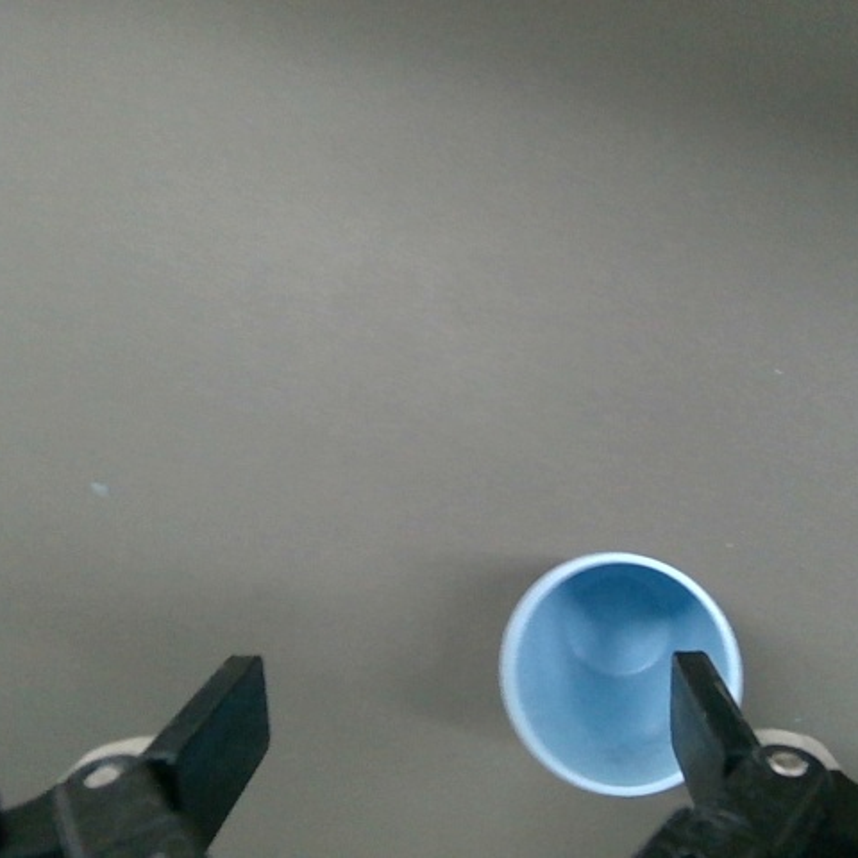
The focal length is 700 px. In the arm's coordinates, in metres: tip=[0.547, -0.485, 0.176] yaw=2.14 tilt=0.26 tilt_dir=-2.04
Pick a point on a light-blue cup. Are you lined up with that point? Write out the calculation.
Light-blue cup: pixel (594, 633)
Going straight down, the gripper lands at: (541, 616)
Error right in the picture ≈ 0.023 m
Error up in the picture ≈ -0.010 m
Picture right, in the arm's axes = (cos(yaw), sin(yaw)) = (cos(2.14), sin(2.14)) = (-0.539, 0.842)
Picture up, in the arm's axes = (-sin(yaw), cos(yaw)) = (-0.842, -0.539)
Move = error right × picture right + error up × picture up = 0.023 × (-0.539, 0.842) + (-0.010) × (-0.842, -0.539) = (-0.004, 0.025) m
Target = tip + move = (0.547, -0.485) + (-0.004, 0.025) = (0.543, -0.460) m
Length of the move = √((-0.004)² + 0.025²) = 0.025 m
Lined up (within 0.02 m)? 0.025 ≥ 0.02, so no
